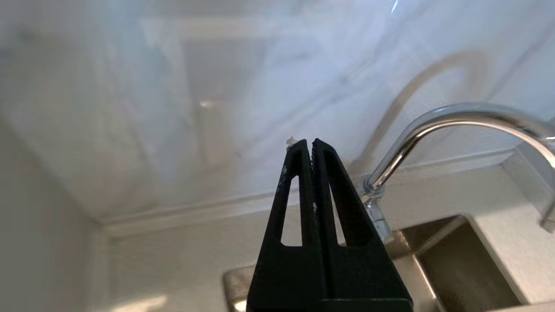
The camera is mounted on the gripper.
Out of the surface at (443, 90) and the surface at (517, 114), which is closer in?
surface at (517, 114)
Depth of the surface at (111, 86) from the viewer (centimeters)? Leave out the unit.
29.6
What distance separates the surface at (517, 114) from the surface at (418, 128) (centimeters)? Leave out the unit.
10.0
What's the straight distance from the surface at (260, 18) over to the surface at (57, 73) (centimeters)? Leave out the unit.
18.3
